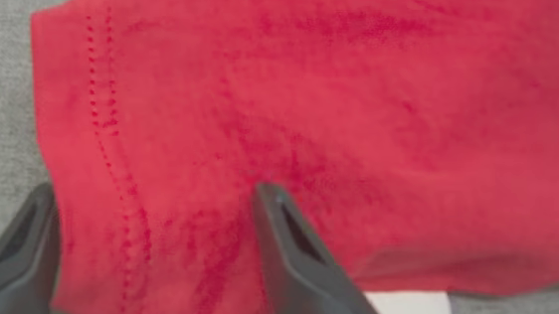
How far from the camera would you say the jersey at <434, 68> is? 13.5 centimetres
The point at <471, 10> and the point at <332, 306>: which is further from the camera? the point at <471, 10>
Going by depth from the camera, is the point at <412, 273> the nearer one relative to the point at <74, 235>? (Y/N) N
